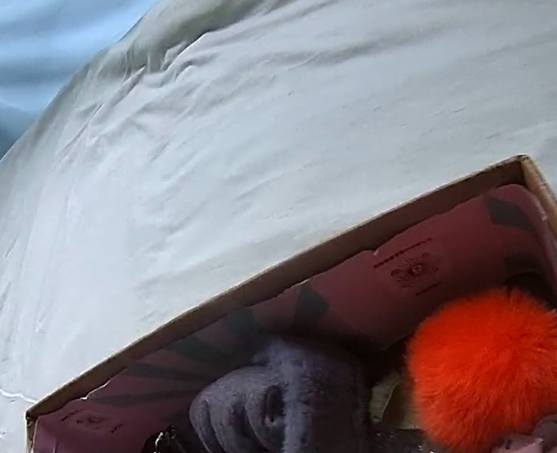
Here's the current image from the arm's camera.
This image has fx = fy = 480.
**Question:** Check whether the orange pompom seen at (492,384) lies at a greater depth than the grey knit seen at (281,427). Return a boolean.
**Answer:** false

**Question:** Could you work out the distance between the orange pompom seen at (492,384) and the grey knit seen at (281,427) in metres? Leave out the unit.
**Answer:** 0.084

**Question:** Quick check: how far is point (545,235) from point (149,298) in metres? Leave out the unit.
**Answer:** 0.295

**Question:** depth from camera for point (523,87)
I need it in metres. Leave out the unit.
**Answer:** 0.262

